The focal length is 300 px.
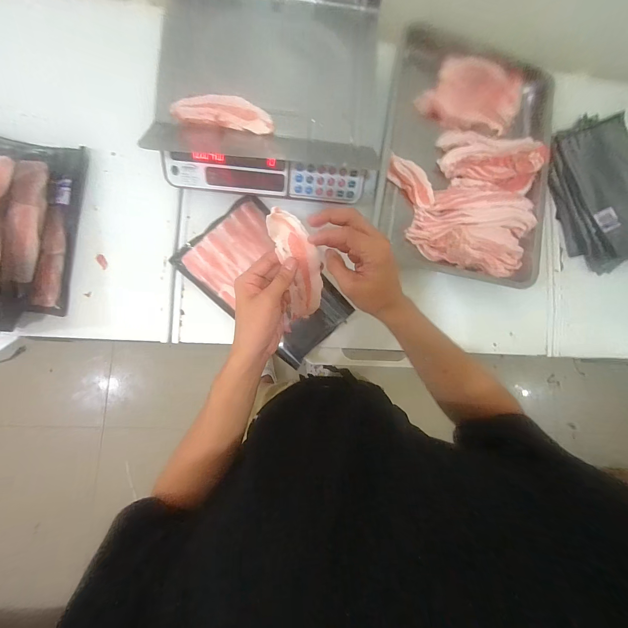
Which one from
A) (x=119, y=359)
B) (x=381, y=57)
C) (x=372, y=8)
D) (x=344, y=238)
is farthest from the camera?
(x=119, y=359)

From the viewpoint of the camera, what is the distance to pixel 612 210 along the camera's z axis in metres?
0.65

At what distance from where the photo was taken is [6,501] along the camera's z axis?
1432 millimetres

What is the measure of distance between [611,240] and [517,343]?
0.31 metres

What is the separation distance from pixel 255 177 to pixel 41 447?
1881 millimetres

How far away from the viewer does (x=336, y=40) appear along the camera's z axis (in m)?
0.50

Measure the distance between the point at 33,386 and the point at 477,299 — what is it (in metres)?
1.98

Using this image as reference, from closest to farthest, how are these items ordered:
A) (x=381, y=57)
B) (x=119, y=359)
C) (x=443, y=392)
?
(x=443, y=392), (x=381, y=57), (x=119, y=359)

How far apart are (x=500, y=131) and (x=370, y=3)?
1.152ft

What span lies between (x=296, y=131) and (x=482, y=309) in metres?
0.47

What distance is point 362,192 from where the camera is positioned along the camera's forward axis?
55.1cm

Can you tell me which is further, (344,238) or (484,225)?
(484,225)

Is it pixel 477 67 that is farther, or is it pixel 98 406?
pixel 98 406

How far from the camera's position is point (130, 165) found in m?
0.56

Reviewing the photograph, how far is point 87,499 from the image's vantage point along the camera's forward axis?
134.7 cm

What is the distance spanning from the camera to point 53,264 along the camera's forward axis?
1.666 ft

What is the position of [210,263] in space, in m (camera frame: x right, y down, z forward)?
(-0.185, -0.089, 0.534)

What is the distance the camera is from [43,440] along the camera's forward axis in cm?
154.1

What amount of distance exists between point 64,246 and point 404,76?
0.71 metres

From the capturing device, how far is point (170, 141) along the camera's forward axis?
451mm

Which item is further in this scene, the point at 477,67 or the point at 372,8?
the point at 477,67

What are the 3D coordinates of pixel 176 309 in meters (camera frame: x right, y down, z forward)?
(-0.248, -0.009, 0.542)

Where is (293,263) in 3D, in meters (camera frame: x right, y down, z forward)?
(-0.026, -0.063, 0.378)
